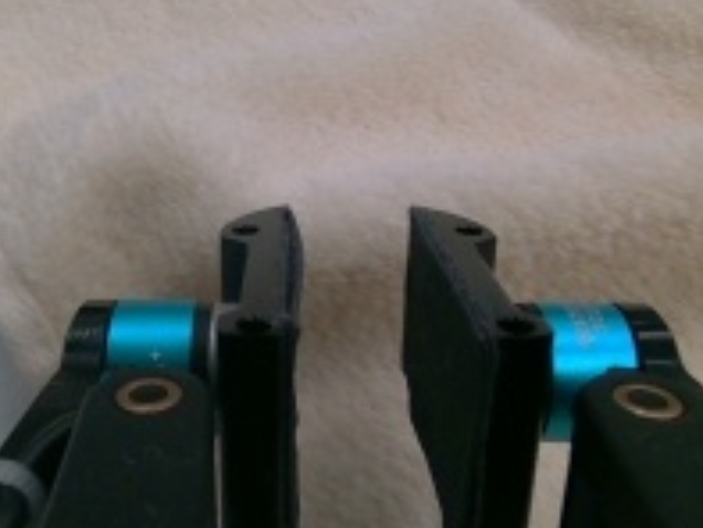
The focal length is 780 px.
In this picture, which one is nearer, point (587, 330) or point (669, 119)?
point (587, 330)

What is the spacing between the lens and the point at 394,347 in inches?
4.77

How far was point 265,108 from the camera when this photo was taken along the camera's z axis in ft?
0.500

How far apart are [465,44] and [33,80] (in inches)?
3.69

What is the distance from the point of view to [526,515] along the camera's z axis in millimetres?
82

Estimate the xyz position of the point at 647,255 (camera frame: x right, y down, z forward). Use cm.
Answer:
(5.2, -0.2, 14.4)

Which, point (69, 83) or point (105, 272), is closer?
point (105, 272)

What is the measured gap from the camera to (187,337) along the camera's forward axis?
81 millimetres

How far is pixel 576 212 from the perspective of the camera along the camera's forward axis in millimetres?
146

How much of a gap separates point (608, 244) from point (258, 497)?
9.0 cm

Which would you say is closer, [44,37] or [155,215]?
[155,215]

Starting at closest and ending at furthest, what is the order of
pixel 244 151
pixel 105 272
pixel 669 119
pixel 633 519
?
pixel 633 519 < pixel 105 272 < pixel 244 151 < pixel 669 119

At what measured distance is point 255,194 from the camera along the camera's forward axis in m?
0.131

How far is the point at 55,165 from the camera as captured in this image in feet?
0.409

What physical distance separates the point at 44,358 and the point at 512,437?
0.209 ft

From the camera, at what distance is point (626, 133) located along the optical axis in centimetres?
17.1

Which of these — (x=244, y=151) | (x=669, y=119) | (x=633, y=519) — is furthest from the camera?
(x=669, y=119)

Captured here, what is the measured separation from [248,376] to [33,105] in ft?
0.321

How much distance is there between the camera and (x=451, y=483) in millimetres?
86

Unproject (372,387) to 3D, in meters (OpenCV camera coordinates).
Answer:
(0.003, 0.018, 0.115)

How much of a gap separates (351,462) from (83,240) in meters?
0.053

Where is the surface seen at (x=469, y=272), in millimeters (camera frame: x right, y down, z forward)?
(13, 1, 89)

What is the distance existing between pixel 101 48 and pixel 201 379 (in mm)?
103
